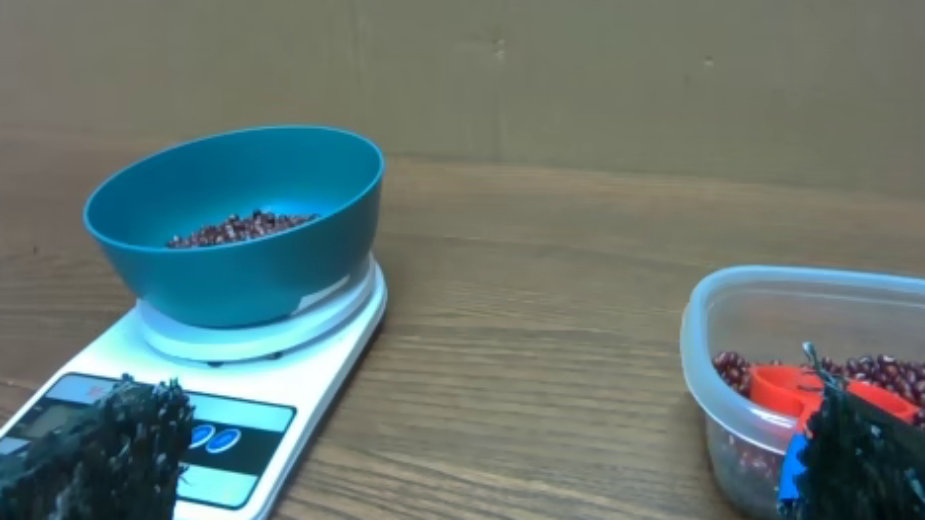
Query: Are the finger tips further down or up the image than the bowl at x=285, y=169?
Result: Down.
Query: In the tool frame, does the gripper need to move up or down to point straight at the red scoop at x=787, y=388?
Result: Down.
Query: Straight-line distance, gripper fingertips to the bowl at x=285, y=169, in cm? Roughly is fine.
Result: About 40 centimetres.
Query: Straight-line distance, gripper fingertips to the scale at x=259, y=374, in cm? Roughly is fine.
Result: About 29 centimetres.
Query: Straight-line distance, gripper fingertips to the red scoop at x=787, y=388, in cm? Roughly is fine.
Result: About 23 centimetres.
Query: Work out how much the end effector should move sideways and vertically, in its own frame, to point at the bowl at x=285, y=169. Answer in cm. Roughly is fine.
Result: Left by 16 centimetres; down by 11 centimetres.
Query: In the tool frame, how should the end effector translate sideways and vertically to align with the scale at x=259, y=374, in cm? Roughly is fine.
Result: Left by 13 centimetres; down by 16 centimetres.
